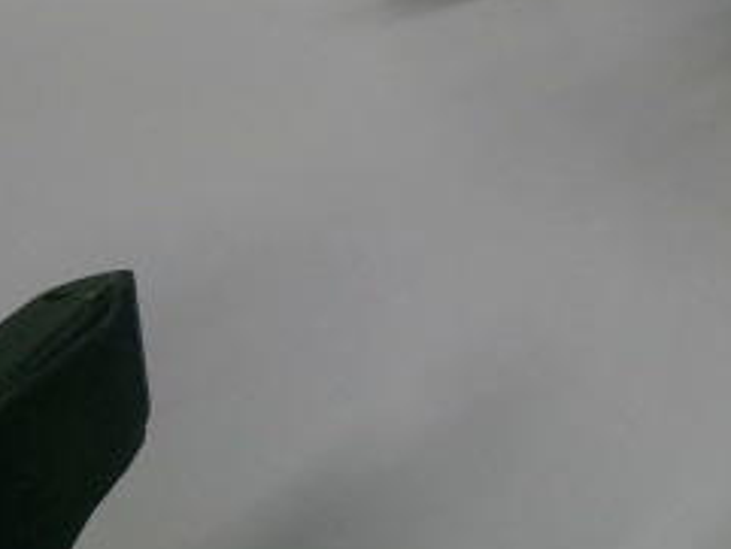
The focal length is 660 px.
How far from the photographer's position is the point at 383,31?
267 mm

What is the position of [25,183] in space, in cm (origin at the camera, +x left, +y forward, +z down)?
(9.9, 19.4, -2.7)

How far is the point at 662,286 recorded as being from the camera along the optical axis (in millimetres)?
185

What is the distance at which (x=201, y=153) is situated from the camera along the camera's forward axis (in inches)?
8.22

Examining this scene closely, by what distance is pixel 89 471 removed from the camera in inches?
3.07

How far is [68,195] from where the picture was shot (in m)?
0.19

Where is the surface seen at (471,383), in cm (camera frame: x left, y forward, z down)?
(-2.6, 16.0, 2.6)

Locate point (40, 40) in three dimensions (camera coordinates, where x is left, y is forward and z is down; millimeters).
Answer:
(120, 244, -87)

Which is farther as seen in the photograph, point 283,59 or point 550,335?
point 283,59

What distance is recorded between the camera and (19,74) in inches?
9.02

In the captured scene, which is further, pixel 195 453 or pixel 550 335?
pixel 550 335

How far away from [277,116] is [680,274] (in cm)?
13.8

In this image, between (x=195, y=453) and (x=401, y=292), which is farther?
(x=401, y=292)

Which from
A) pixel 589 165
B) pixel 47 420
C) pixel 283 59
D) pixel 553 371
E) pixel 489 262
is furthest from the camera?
pixel 283 59

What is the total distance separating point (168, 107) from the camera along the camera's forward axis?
0.22 m

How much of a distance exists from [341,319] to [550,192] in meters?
0.09

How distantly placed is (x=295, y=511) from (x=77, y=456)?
0.07m

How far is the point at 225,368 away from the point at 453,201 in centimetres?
8.7

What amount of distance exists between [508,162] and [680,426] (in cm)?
10.0

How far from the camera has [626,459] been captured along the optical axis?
0.15 m

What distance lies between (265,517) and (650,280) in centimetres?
12.4

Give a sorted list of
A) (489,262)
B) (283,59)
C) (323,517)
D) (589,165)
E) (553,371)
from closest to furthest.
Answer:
(323,517) < (553,371) < (489,262) < (589,165) < (283,59)

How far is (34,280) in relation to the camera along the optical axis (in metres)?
0.17
